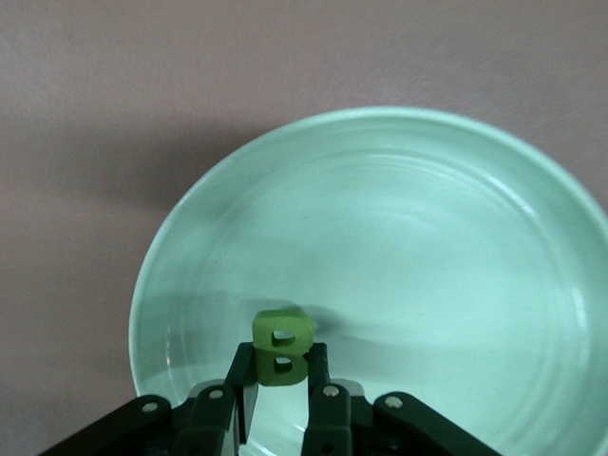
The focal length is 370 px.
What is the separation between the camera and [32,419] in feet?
0.610

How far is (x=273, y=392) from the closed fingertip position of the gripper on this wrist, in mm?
18

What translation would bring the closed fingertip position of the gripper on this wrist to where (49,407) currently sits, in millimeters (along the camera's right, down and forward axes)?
(-119, 30, 20)

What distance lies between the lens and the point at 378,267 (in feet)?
0.515

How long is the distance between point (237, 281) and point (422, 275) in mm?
80

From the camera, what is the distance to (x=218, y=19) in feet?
0.471

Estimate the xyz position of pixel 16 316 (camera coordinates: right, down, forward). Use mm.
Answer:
(-139, 42, 175)

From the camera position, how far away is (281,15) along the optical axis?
142 millimetres

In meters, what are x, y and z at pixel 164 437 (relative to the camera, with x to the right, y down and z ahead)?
(-0.041, 0.060, 0.105)

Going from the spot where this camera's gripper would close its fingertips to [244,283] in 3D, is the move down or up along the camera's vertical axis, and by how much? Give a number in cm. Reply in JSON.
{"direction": "up", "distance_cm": 3.6}

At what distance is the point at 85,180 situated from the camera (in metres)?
0.160

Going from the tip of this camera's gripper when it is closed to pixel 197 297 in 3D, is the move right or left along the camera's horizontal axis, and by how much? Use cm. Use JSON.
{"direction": "left", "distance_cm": 3.6}

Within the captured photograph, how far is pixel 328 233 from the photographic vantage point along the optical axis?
0.508 ft

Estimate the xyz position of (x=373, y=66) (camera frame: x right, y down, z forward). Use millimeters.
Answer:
(27, -64, 144)

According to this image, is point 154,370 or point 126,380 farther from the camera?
point 126,380

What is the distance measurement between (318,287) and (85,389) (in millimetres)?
129

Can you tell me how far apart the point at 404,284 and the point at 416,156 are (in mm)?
54

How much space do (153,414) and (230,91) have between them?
0.119m

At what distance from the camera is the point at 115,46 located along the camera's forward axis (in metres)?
0.148

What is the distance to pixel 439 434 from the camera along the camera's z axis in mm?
95

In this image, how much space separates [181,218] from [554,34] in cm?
15.8

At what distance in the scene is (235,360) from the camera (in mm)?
143

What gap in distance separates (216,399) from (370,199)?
0.306 feet

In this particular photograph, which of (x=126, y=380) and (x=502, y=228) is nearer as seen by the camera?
(x=502, y=228)

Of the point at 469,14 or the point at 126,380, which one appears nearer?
the point at 469,14
